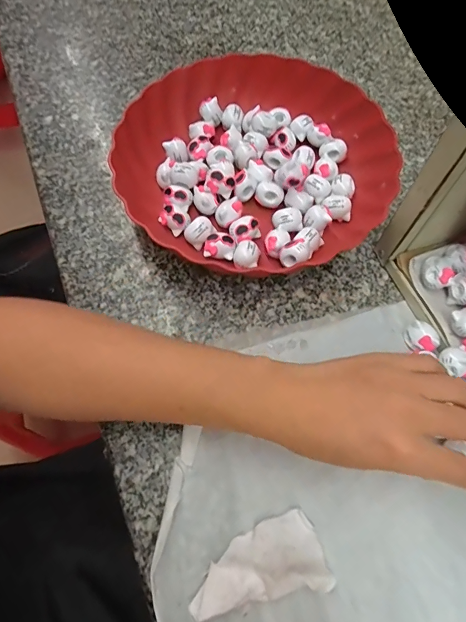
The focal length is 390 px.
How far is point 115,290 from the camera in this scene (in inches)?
13.04

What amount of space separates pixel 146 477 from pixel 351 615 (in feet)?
0.499

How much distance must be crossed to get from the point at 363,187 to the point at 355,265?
78mm

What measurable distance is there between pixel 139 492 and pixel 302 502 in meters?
0.111

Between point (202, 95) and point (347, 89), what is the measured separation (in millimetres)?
145

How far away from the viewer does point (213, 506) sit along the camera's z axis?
26.1 centimetres

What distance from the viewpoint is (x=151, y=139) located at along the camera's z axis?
369 millimetres

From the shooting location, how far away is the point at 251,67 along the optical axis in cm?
39.5

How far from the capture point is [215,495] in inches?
10.38

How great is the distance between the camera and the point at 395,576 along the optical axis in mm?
241

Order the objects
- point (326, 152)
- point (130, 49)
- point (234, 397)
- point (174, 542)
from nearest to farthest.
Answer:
1. point (234, 397)
2. point (174, 542)
3. point (326, 152)
4. point (130, 49)

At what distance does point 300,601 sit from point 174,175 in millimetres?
331

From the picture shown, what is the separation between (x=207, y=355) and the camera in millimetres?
237

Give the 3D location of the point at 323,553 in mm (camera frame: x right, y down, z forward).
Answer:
(57, 153, 244)

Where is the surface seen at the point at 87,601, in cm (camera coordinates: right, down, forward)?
(-11.1, 22.2, 29.6)

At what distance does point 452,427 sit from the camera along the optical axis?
0.207 m

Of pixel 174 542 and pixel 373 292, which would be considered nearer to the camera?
pixel 174 542

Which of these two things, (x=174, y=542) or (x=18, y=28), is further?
(x=18, y=28)

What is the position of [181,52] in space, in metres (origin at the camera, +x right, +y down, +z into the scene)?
(-0.063, -0.319, 0.476)

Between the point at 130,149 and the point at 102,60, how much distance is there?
0.203m

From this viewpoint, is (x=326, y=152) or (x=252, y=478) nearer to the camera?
(x=252, y=478)

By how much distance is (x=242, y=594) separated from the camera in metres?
0.229

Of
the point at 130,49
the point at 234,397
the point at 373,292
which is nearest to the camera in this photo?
the point at 234,397
